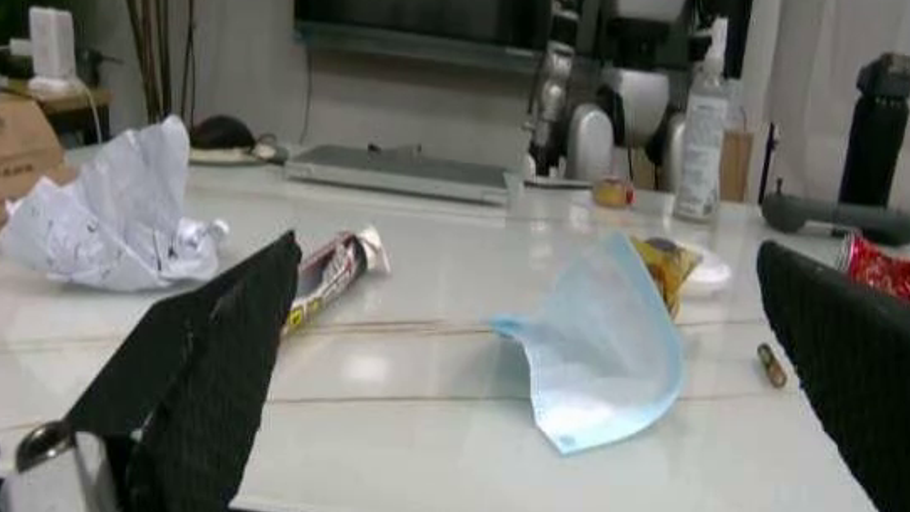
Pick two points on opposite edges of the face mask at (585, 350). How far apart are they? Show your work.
Physical span ≈ 8.5 cm
Edge pixels: (528, 376), (669, 313)
Apparent span = sqrt((669 - 528)^2 + (376 - 313)^2) = 154 px
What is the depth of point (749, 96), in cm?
241.4
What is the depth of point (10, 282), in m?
0.387
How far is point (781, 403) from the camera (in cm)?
36.6
